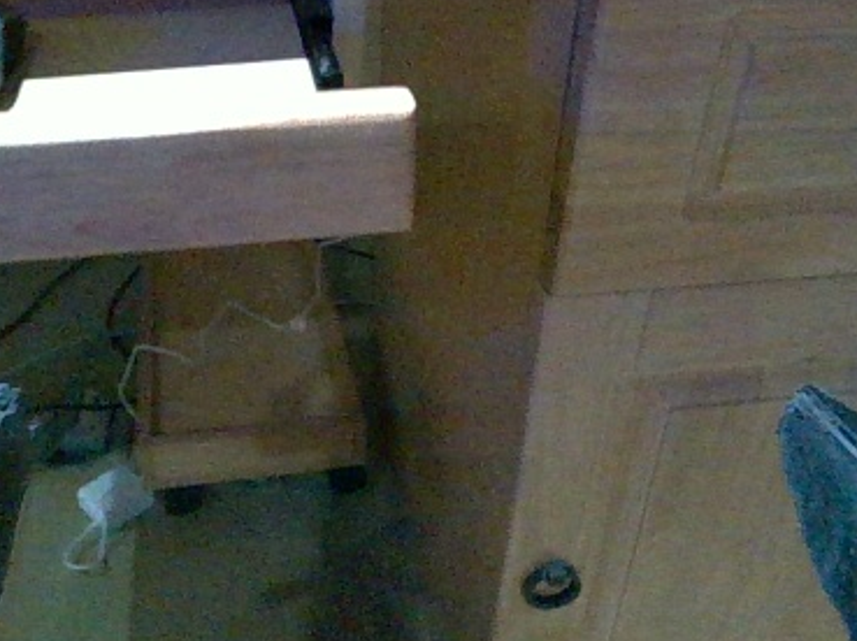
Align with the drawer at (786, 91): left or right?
right

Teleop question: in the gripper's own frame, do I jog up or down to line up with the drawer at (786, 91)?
down

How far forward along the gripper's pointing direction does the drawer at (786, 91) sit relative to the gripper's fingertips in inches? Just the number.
12.7

